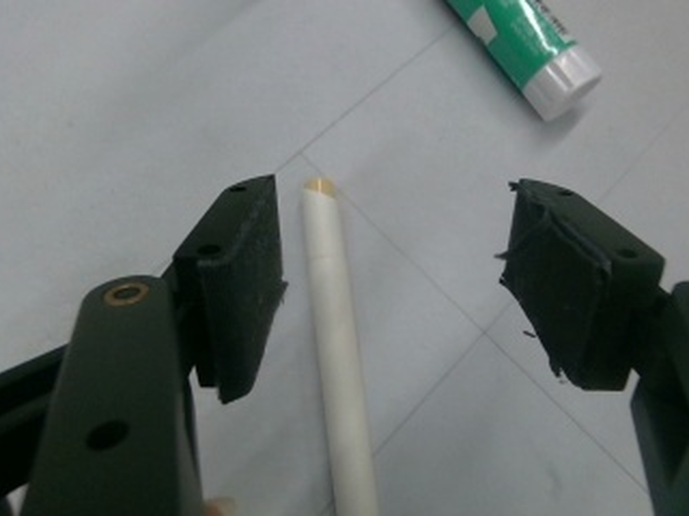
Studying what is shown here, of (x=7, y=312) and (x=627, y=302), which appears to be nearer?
(x=627, y=302)

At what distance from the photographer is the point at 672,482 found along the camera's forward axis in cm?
6.3

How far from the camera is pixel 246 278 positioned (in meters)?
0.087

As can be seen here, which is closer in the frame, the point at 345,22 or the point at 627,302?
the point at 627,302

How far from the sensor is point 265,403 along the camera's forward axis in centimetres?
14.9

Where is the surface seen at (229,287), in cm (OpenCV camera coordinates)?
(-1.9, 0.5, 8.0)

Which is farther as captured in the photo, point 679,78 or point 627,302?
point 679,78

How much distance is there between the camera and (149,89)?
17.5 centimetres

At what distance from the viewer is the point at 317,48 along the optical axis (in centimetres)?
18.4

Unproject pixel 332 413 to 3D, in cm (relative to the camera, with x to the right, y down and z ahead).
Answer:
(-0.4, 4.8, 14.5)

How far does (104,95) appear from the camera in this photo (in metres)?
0.174

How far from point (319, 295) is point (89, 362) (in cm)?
9.4

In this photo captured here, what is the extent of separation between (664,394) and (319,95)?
5.85 inches

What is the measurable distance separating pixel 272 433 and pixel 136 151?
10.8cm

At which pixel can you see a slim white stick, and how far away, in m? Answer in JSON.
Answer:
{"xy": [339, 332], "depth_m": 0.151}

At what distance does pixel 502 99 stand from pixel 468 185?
4.2cm

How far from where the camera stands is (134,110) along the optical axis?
0.566 ft

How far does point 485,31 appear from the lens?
0.175 meters
